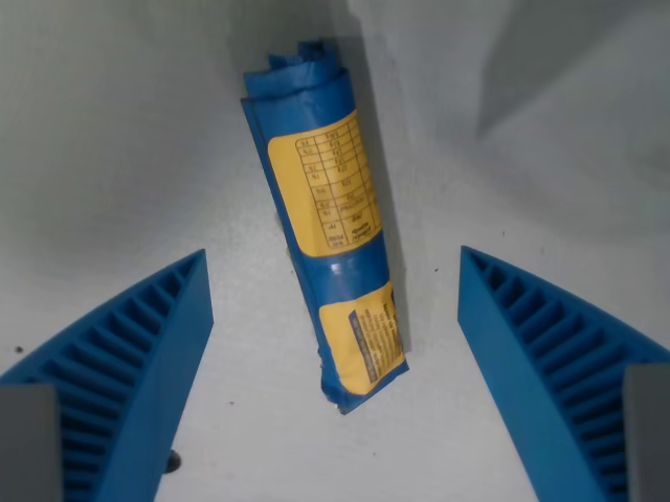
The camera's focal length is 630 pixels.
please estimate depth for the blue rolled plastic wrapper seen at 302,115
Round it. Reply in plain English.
Looks like 22 cm.

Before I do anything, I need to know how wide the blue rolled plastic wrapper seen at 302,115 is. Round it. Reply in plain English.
I'd put it at 4 cm.

